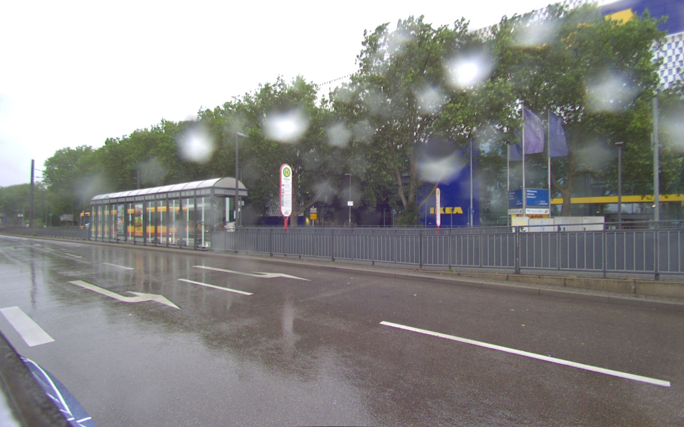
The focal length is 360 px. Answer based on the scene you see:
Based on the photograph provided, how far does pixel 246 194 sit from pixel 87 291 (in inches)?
357

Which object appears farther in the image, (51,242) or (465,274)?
(51,242)

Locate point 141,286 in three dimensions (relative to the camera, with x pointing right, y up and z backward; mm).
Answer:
(-10543, -3932, -19203)

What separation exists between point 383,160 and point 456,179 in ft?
105

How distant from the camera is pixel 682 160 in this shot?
24.6m

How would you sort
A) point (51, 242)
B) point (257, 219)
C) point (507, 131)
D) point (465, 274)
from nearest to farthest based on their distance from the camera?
point (465, 274) < point (507, 131) < point (51, 242) < point (257, 219)

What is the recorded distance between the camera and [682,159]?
24604 mm

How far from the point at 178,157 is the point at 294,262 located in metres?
48.2

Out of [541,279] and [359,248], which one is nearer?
[541,279]

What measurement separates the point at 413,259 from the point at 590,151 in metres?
30.7

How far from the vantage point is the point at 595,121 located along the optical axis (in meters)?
27.6

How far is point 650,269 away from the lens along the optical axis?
5.90 m

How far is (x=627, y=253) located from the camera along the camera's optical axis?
6.08 m

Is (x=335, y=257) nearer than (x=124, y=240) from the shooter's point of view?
Yes

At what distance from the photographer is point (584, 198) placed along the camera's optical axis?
1830 inches

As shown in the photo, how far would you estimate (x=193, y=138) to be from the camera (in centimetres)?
4710

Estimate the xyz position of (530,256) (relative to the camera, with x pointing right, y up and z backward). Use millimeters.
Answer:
(3818, -843, -7007)

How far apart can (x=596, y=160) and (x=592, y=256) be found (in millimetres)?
29268

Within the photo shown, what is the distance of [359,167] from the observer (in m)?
31.7

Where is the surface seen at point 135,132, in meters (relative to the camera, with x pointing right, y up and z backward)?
(-40.23, 15.58, -71.18)

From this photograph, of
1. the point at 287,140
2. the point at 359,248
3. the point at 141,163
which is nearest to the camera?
the point at 359,248

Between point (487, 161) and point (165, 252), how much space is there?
3214 cm

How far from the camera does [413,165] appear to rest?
3607 centimetres
